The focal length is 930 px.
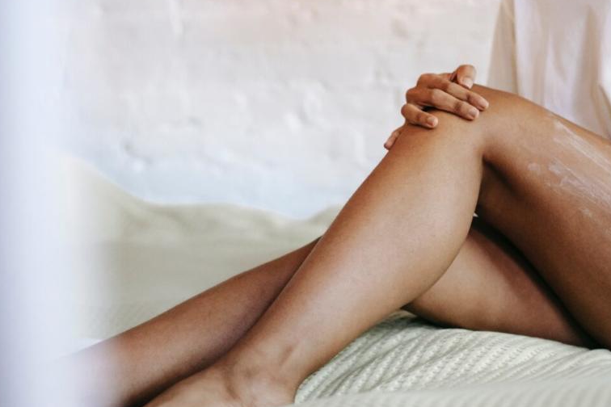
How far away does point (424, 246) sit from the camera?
0.74 m

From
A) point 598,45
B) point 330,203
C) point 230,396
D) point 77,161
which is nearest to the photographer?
point 77,161

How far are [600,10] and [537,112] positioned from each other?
0.23 m

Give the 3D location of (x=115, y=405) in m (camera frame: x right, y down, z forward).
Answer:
(-0.15, 0.16, 0.75)

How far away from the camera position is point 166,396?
68 cm

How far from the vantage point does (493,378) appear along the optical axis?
27.5 inches

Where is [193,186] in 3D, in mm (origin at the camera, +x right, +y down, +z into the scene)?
(-236, -37, 1990)

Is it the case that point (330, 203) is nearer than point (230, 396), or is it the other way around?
point (230, 396)

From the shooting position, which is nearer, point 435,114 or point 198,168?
point 435,114

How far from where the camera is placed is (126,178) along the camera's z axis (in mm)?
2028

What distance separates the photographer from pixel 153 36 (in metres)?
2.02

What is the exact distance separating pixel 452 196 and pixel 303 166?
1.16 metres

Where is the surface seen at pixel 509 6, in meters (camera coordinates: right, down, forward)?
(0.24, -0.24, 1.10)

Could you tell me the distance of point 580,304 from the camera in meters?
0.82

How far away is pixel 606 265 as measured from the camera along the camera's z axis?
78 centimetres

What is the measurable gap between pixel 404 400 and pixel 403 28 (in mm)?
1338

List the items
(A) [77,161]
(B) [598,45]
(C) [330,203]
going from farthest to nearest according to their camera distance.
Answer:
(C) [330,203], (B) [598,45], (A) [77,161]

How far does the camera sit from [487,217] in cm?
87

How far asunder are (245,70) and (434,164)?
124cm

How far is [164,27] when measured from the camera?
2.00 m

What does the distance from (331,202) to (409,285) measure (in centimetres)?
114

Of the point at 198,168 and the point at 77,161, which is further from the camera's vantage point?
the point at 198,168

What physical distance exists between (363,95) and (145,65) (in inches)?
19.6
